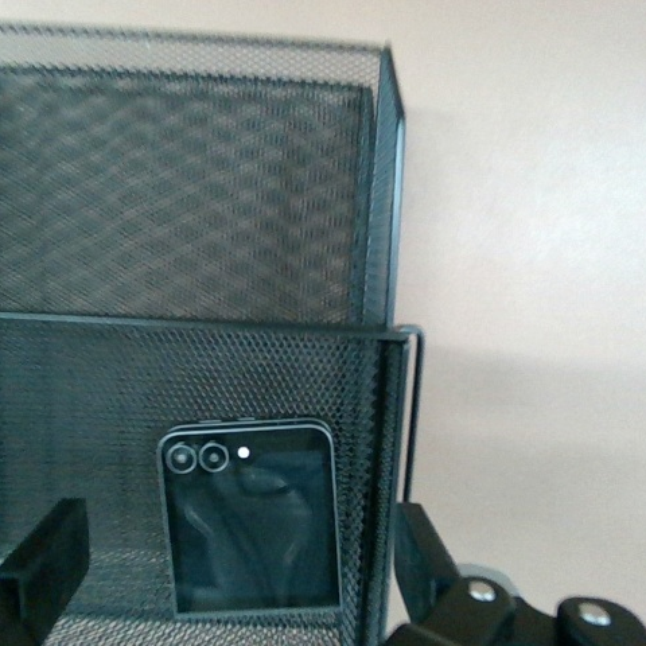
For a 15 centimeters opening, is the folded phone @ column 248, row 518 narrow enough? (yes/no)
Yes
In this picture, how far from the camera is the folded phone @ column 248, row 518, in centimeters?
Around 21.4 centimeters
